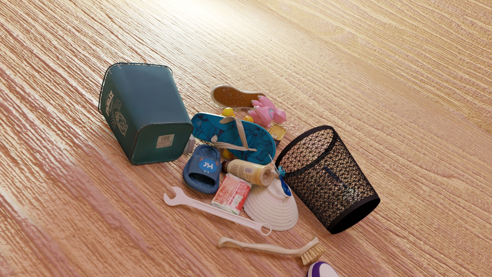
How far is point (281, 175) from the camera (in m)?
0.938
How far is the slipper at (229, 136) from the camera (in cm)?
103.1
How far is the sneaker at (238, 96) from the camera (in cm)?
137.3
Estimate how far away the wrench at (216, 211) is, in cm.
85.2
